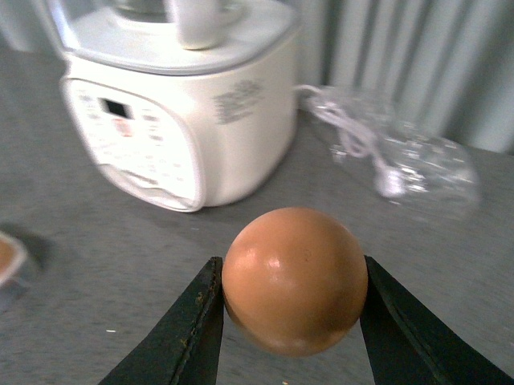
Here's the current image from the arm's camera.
Query: i need the depth for the smooth orange-brown egg at pixel (295, 274)
Report lengths in inches. Round it. Number only.
Result: 3
Query: Before I pick it up, is the smooth orange-brown egg at pixel (295, 274) wider than 1.1 inches?
Result: yes
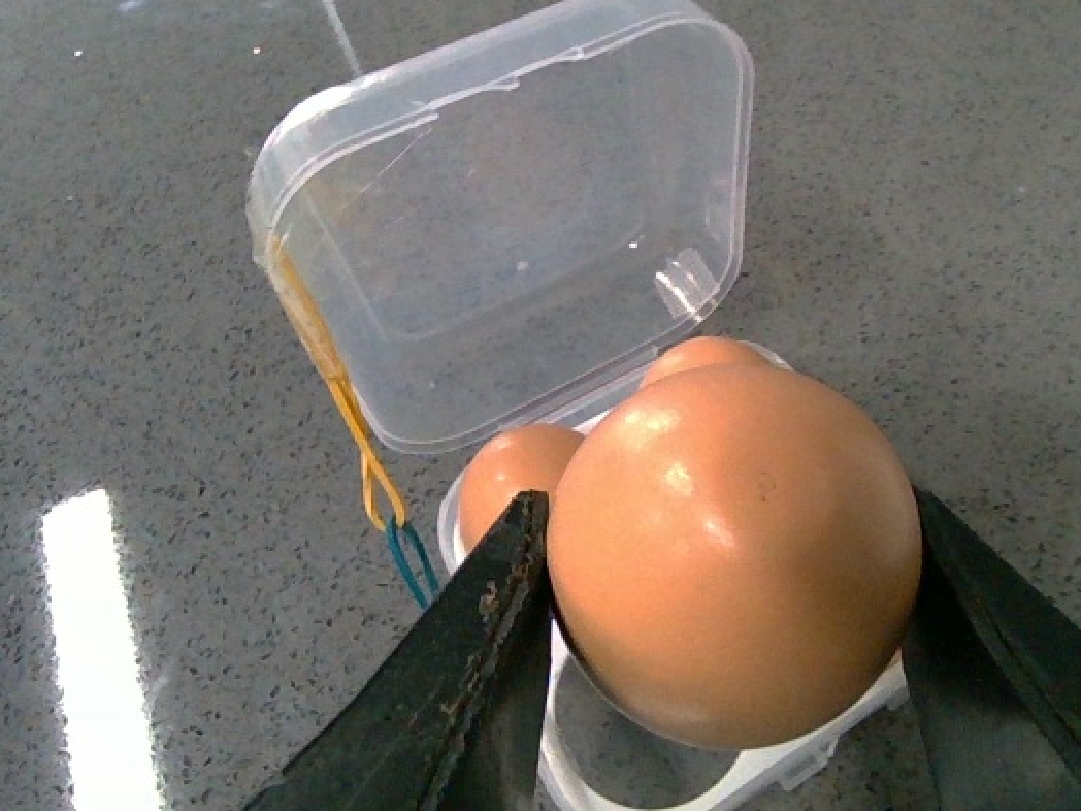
Query: i need the depth for the smooth orange-brown egg at pixel (735, 533)
Report lengths in inches. Round it. Number only.
Result: 3
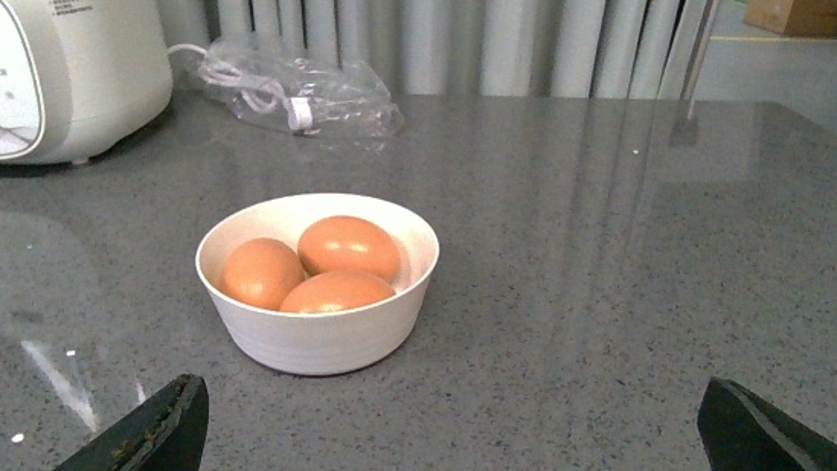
Query: i need the depth for the smooth orange-brown egg at pixel (337, 290)
Report lengths in inches. Round it. Number only.
Result: 11
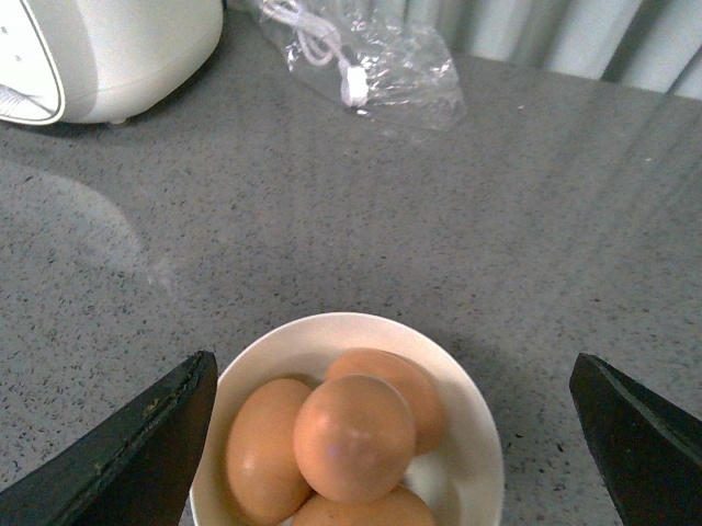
Query: i need the depth for the smooth orange-brown egg at pixel (354, 424)
Report lengths in inches. Round it. Number only.
Result: 5
